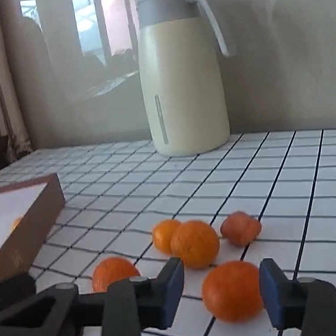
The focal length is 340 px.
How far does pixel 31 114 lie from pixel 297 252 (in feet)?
2.74

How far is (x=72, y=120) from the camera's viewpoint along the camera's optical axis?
2.693 ft

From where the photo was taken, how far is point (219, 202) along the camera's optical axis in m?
0.37

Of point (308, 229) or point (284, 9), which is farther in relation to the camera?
point (284, 9)

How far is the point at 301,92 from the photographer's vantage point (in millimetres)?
544

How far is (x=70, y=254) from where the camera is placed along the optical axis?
0.34 metres

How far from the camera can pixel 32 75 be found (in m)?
0.84

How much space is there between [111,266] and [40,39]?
0.73m

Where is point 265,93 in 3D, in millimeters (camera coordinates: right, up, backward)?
(170, 135, -576)

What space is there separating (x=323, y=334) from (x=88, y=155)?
2.160 ft

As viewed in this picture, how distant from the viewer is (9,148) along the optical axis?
0.89 metres

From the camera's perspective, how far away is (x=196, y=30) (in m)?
0.49

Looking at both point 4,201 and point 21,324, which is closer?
point 21,324

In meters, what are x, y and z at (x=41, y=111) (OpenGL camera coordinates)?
(-0.349, 0.153, -0.868)

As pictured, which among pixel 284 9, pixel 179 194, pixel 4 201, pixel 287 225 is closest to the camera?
pixel 287 225

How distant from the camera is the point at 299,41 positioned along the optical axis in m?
0.51

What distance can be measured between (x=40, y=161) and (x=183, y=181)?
425 millimetres
